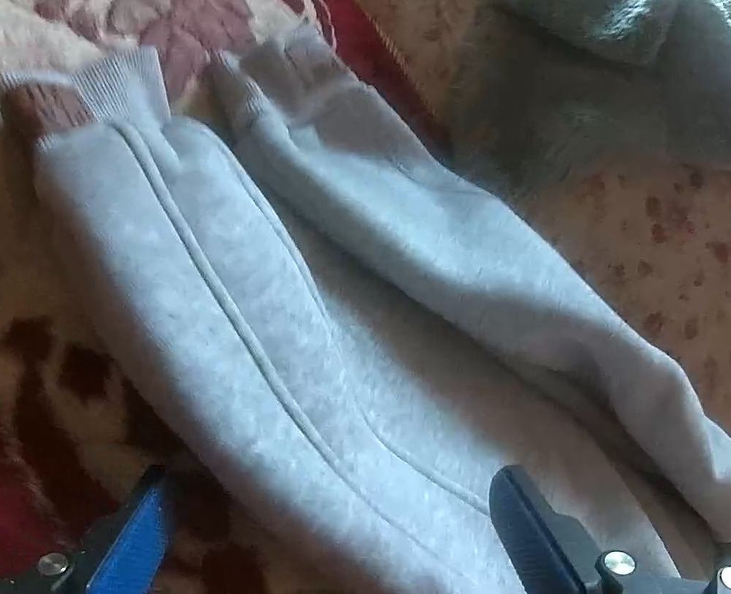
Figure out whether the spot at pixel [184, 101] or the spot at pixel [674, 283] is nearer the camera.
spot at pixel [184, 101]
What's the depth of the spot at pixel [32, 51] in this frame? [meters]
0.144
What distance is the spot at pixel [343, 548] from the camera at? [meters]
0.108
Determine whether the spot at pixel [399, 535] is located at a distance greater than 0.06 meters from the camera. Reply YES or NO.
YES.
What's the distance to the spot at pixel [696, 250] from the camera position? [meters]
0.420
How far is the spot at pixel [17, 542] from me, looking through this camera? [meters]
0.086
